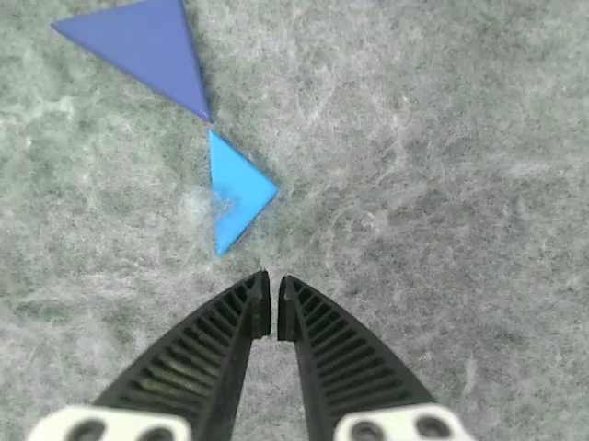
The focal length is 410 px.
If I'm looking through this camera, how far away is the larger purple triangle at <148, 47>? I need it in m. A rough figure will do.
0.15 metres
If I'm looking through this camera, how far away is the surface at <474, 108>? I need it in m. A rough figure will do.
0.16 metres
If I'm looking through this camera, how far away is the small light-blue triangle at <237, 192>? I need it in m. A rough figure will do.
0.16 metres
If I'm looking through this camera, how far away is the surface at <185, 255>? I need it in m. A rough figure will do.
0.16 metres
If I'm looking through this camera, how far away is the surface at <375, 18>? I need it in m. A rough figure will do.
0.16 metres
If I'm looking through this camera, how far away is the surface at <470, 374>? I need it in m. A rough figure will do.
0.17 metres
